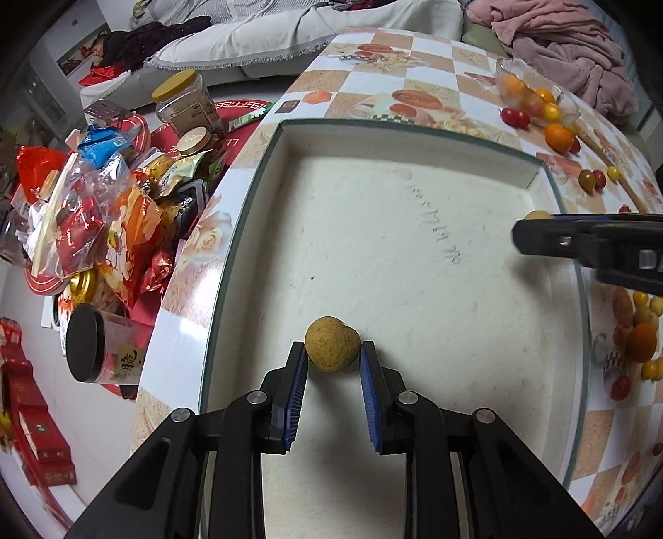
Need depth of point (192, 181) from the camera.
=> About 32.4 cm from the camera.
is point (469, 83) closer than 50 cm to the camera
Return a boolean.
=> true
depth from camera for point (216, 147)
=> I'd say 43.1 cm.
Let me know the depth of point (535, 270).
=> Point (535, 270) sits about 13.9 cm away.
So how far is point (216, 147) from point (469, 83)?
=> 46.9 cm
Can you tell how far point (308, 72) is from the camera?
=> 24.1 cm or so.
